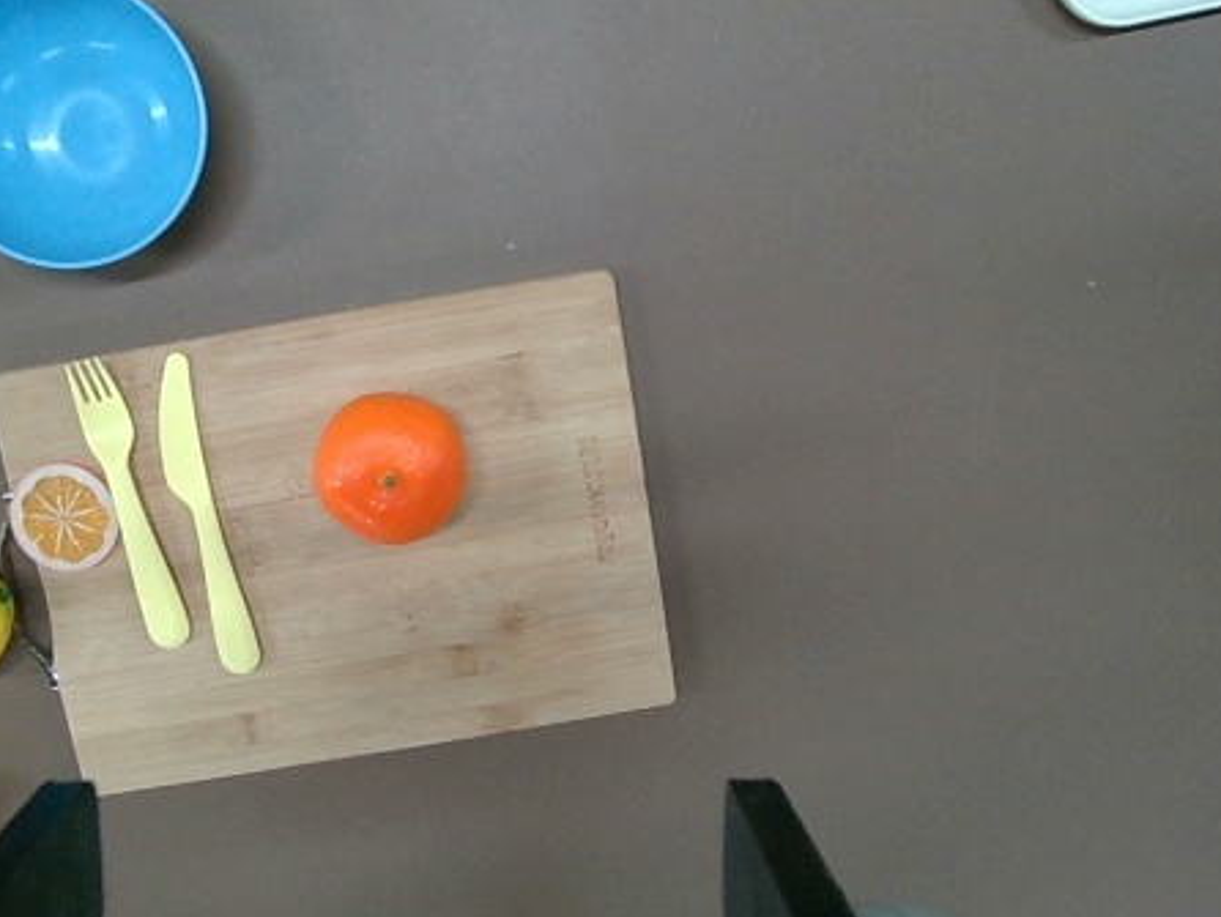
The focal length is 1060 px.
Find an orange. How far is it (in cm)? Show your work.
Location: (392, 458)
Edges: (319, 453), (464, 482)
Apparent size = √((464 - 319)² + (482 - 453)²) = 148 px
Real size ≈ 7.1 cm
Distance from the camera = focal length · real size / apparent size = 1060 · 7.1 / 148 = 50.9 cm
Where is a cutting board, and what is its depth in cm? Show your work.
Location: (513, 622)
Edges: (41, 582), (644, 487)
Apparent size = √((644 - 41)² + (582 - 487)²) = 610 px
Real size ≈ 32.4 cm
Distance from the camera = focal length · real size / apparent size = 1060 · 32.4 / 610 = 56.3 cm
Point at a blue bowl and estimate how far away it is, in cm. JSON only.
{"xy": [56, 97], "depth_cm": 52.3}
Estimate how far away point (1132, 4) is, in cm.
53.2
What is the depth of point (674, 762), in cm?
59.3
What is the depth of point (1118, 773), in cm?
59.6
